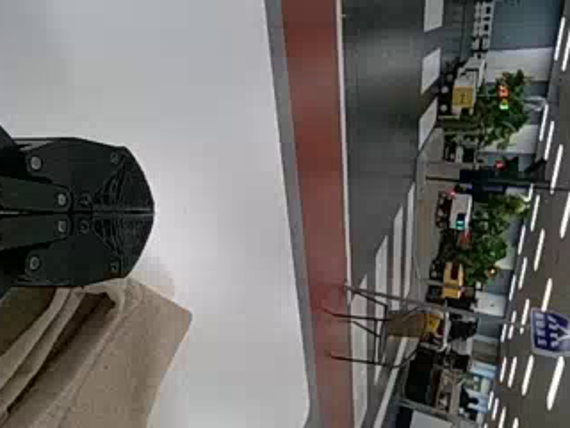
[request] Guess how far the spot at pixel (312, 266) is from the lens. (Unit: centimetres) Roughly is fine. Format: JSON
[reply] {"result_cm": 302}
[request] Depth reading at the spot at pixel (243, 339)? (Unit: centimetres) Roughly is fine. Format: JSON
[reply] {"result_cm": 54}
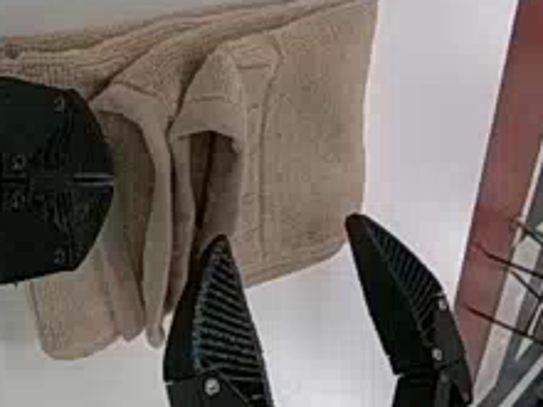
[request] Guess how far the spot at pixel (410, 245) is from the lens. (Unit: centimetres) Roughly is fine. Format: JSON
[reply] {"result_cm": 56}
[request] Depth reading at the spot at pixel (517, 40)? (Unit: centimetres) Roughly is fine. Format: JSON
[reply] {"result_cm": 246}
